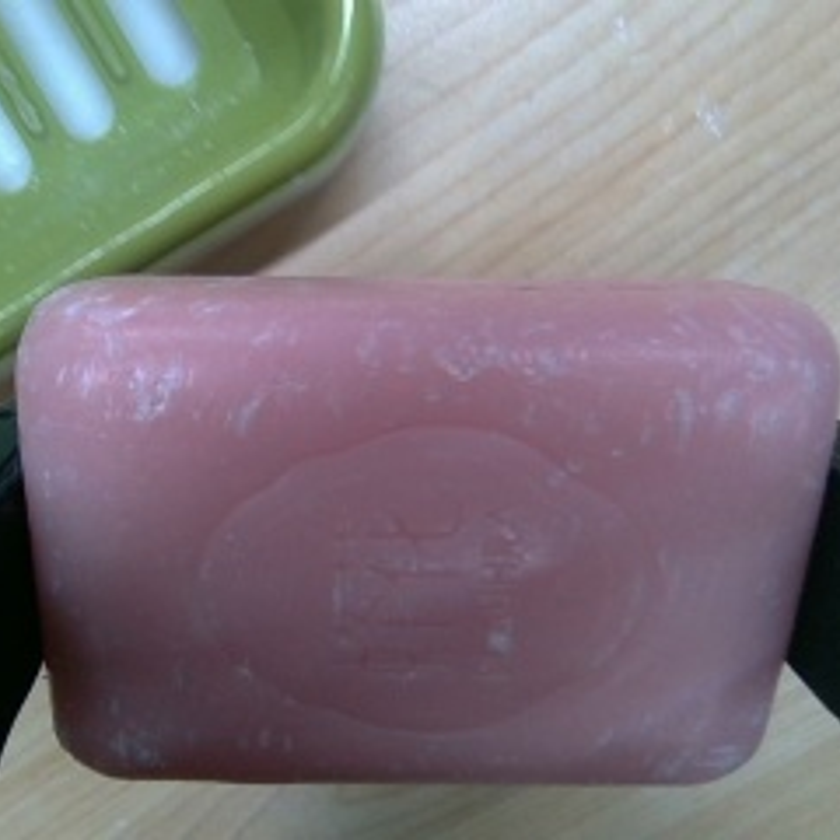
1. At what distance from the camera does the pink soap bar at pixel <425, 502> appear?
I'd say 0.063 m.
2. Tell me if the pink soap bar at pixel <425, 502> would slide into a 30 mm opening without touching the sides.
No
